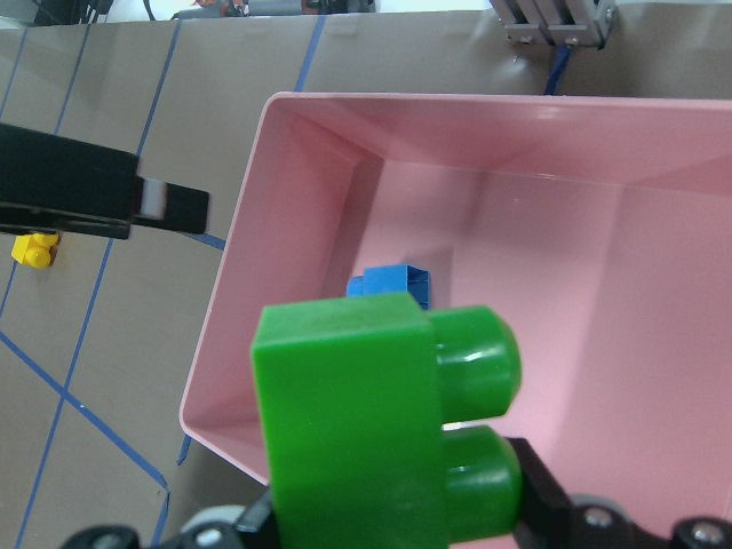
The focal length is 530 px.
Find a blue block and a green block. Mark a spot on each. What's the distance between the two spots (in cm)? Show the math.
Blue block: pixel (403, 277), depth ≈ 36.4 cm
Green block: pixel (361, 378), depth ≈ 11.7 cm
Offset in the image plane ≈ 3.3 cm
Depth offset = 36.4 - 11.7 = 24.7 cm
Total distance = sqrt(offset in the image plane^2 + depth offset^2) = sqrt(3.3^2 + 24.7^2) = 24.9 cm
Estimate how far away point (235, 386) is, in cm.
39.4
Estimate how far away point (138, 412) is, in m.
0.56
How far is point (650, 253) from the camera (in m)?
0.31
